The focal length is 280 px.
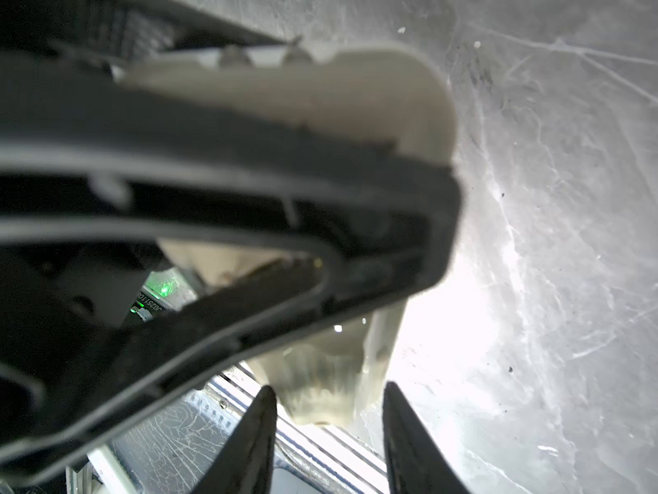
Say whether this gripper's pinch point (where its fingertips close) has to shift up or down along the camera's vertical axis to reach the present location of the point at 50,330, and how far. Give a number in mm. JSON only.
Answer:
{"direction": "up", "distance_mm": 35}

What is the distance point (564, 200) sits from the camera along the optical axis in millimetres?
154

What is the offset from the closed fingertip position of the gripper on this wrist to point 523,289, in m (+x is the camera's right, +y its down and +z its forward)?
(0.127, -0.022, 0.084)

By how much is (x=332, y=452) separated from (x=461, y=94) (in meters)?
0.33

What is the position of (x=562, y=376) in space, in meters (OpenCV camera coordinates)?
(0.162, 0.084, 0.194)

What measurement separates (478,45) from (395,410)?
0.538 feet

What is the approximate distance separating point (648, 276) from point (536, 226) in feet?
0.21

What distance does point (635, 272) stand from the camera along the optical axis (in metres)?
0.16

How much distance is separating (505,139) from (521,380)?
0.16 metres

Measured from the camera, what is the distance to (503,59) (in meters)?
0.14

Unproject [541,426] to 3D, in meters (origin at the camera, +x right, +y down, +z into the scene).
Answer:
(0.162, 0.129, 0.215)

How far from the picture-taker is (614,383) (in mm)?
185

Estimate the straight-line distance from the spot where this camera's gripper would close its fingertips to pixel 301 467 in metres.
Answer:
0.31

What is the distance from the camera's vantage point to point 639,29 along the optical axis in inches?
4.72

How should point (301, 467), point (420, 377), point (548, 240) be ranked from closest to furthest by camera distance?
point (548, 240), point (420, 377), point (301, 467)

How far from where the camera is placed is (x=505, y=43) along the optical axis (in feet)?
0.45

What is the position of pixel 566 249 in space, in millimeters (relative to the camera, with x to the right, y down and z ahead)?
(140, 1, 163)

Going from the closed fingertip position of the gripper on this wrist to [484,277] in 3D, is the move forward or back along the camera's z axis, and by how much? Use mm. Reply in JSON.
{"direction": "forward", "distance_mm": 89}

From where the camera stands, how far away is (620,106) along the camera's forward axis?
5.19 inches

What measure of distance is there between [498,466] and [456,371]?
3.98 inches

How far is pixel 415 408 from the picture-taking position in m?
0.25

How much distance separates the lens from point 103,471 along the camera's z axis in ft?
1.65

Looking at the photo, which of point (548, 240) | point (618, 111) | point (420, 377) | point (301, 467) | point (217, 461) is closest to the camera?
point (217, 461)

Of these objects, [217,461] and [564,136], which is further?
[564,136]

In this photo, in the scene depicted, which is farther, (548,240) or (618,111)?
(548,240)

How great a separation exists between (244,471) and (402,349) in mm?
186
